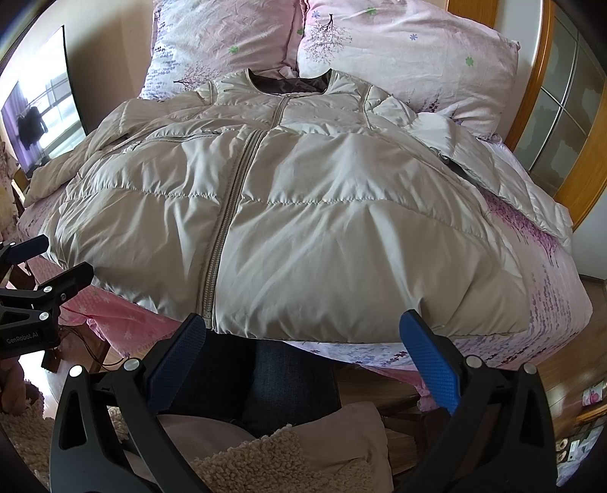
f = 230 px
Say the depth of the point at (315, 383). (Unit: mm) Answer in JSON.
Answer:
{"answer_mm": 321}
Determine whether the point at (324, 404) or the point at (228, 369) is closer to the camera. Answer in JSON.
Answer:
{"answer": "point at (324, 404)"}
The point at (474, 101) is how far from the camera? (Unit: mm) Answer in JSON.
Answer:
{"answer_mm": 337}
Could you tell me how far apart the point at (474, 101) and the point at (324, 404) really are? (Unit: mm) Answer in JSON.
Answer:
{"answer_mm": 666}
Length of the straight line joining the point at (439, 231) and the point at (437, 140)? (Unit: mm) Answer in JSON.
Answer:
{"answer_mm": 222}
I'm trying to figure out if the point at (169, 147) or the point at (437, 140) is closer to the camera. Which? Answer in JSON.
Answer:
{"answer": "point at (169, 147)"}
